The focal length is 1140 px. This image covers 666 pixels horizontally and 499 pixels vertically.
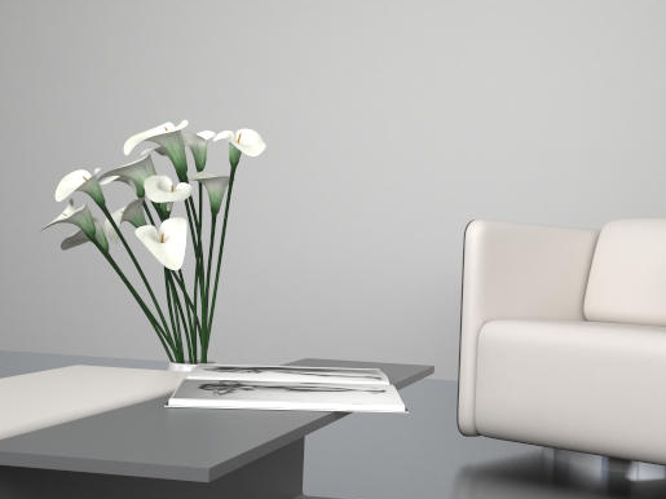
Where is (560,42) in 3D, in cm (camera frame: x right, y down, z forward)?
(101, -92, 495)

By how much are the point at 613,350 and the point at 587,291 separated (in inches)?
28.4

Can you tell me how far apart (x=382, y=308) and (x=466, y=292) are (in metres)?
2.03

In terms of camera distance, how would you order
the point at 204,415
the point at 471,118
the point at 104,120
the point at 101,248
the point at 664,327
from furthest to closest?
1. the point at 104,120
2. the point at 471,118
3. the point at 664,327
4. the point at 101,248
5. the point at 204,415

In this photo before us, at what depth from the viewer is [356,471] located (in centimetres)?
291

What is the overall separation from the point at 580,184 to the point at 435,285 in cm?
79

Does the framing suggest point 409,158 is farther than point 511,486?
Yes

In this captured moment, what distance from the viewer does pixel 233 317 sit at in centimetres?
541

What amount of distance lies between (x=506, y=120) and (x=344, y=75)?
0.79 m

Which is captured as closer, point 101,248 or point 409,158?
point 101,248

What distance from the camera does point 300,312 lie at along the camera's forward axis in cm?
531

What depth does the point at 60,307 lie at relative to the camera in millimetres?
5694

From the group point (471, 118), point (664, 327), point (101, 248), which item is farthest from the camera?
point (471, 118)

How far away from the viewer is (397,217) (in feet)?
17.0

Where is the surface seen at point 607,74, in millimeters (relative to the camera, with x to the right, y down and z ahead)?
(1200, -767, 4883)

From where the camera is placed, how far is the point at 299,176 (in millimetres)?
5319

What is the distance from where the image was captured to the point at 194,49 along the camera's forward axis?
549 centimetres

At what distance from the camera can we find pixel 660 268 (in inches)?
134

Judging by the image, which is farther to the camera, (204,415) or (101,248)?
(101,248)

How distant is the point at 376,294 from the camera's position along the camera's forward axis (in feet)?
17.0

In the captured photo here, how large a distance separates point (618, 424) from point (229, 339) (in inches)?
112

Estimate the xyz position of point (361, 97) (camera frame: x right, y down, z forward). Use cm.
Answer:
(13, -70, 523)

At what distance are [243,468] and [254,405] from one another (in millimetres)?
499
